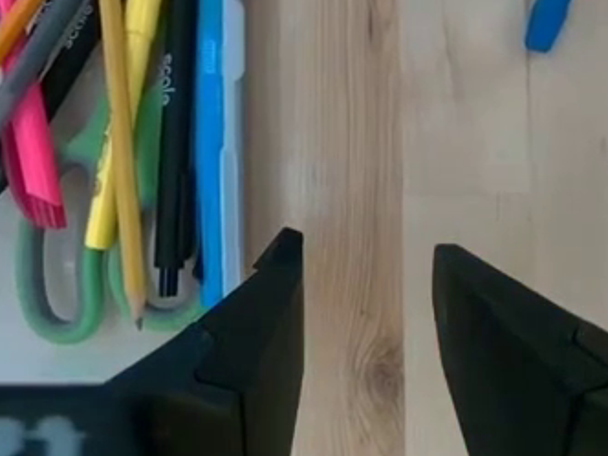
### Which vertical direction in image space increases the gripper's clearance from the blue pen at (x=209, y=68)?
Down.

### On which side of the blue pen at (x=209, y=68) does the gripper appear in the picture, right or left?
Right.

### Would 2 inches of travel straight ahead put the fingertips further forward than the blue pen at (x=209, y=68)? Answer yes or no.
No.

